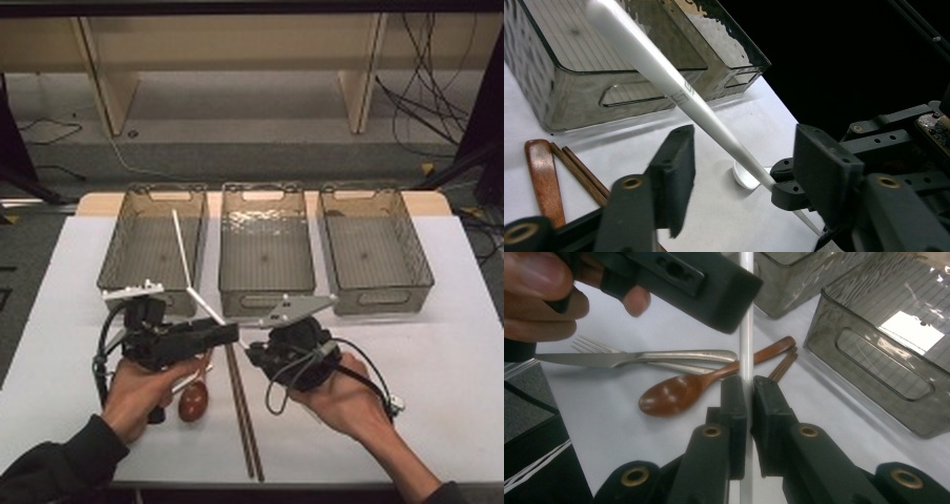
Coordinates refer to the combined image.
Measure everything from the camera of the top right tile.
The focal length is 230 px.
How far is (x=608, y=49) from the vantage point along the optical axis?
290 millimetres

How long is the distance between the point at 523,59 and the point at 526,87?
24 millimetres

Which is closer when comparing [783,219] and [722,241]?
[722,241]

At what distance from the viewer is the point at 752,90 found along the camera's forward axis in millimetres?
482

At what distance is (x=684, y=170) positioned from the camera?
8.0cm

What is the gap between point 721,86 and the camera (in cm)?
34.1

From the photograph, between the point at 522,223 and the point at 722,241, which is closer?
the point at 522,223

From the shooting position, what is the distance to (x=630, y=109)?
0.237m

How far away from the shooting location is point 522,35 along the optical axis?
6.65 inches

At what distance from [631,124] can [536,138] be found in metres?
0.083

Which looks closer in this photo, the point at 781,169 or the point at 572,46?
the point at 781,169

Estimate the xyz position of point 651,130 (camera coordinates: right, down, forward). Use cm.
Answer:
(-8.6, 0.5, 26.1)

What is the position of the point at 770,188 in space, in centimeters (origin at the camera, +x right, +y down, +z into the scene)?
(2.5, 3.6, 13.1)

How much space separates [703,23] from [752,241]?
1.358ft

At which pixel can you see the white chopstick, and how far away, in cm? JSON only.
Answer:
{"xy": [677, 91], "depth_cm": 7.7}

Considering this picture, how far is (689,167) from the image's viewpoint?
3.42 inches

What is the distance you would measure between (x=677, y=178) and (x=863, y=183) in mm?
54

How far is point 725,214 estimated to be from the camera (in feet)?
0.844
